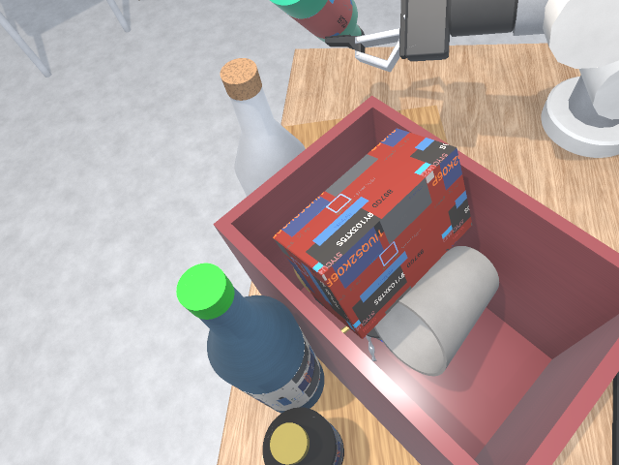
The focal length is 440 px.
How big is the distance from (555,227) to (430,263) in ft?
0.341

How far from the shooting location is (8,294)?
1.393 m

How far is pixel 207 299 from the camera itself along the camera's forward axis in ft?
0.848

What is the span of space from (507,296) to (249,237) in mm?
288

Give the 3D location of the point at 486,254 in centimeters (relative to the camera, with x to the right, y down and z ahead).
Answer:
(18.5, 2.3, 44.1)

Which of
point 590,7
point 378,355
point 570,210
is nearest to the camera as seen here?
point 590,7

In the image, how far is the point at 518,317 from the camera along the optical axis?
1.569ft

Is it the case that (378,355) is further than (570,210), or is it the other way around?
(570,210)

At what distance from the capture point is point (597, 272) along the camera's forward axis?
0.331 m

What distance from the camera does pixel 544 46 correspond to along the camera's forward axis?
73.0 cm

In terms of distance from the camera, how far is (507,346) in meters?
0.500

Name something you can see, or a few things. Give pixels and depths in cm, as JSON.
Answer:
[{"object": "box", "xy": [379, 228], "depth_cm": 31.8}, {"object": "cup", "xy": [442, 309], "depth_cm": 36.7}, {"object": "bottle", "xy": [252, 341], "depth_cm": 31.7}]

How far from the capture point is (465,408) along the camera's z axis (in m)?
0.475

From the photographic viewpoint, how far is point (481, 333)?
51.1cm

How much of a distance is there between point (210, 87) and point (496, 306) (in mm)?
1509

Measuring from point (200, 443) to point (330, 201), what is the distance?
3.170ft

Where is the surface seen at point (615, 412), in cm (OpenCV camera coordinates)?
(32.8, 19.2, 44.4)
